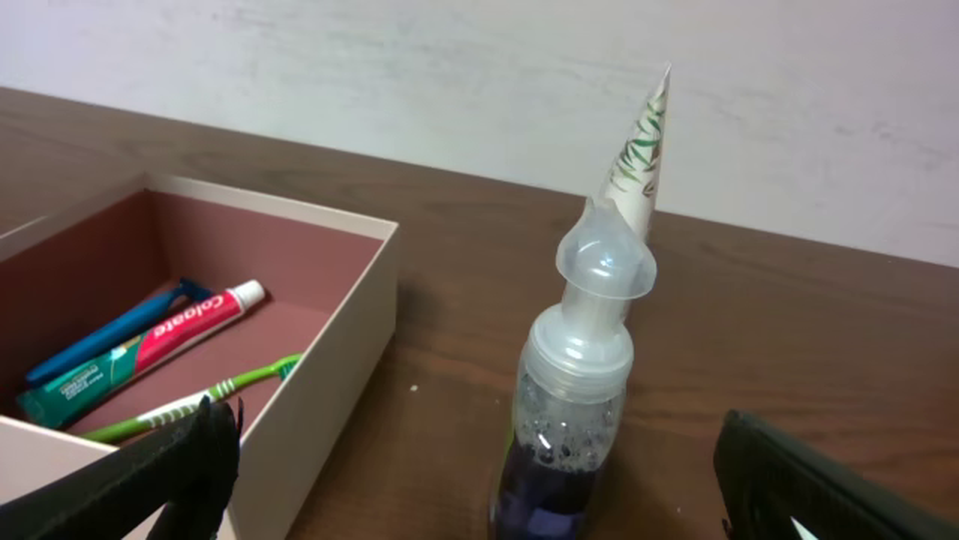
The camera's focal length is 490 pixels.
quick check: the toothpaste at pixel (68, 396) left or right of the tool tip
left
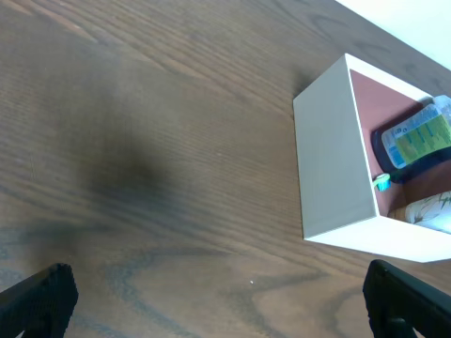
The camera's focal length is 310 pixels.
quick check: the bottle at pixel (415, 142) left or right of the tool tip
right
